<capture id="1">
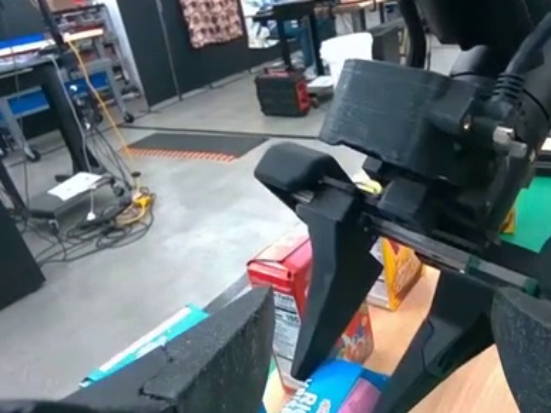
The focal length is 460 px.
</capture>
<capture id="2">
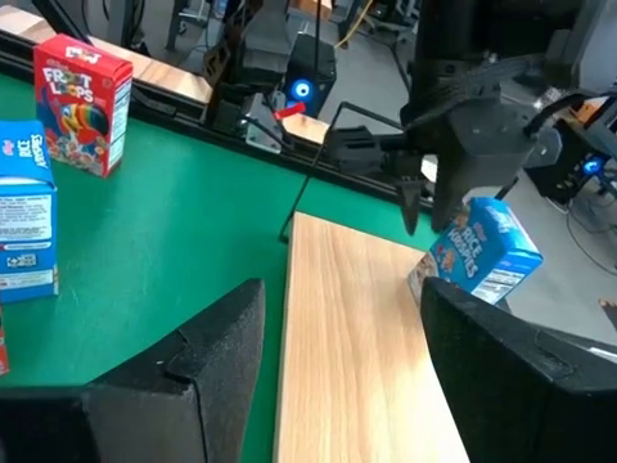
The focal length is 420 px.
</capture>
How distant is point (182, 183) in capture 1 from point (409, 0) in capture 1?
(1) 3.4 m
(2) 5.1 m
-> (1)
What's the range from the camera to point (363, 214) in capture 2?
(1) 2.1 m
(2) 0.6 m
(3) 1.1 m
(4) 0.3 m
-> (2)
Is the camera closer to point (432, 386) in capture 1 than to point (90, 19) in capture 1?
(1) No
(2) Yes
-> (2)
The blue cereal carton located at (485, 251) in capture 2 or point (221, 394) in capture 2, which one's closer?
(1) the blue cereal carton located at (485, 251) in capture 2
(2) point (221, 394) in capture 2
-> (2)
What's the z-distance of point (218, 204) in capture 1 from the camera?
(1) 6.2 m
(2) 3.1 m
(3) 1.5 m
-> (2)
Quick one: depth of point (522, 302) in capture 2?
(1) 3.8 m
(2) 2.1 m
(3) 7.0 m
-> (2)
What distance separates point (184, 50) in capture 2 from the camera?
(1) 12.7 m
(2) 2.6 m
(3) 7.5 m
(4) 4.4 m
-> (2)
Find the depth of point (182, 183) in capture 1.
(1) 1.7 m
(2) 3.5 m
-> (2)
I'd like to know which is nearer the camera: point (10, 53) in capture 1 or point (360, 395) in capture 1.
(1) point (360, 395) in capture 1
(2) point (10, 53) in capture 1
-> (1)
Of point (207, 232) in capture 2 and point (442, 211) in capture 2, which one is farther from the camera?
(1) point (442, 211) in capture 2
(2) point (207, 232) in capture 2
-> (2)
